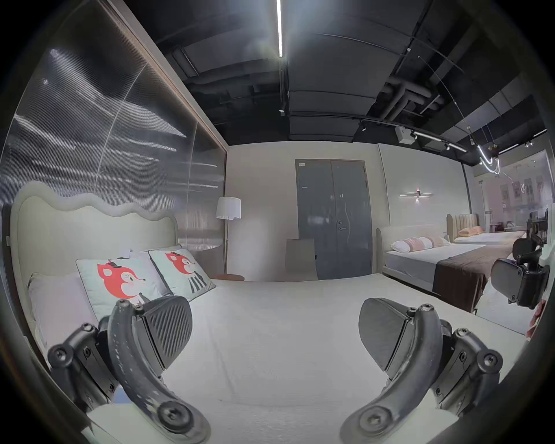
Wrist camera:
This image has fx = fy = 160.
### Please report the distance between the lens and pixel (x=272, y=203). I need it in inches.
118.8 in

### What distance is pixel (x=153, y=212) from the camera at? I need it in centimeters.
117.9 cm

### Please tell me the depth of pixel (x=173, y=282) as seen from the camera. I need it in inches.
33.2 in

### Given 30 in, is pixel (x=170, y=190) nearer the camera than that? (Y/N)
N

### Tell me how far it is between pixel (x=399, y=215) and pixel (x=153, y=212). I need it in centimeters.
397.1 cm

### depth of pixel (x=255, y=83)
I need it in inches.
87.0 in

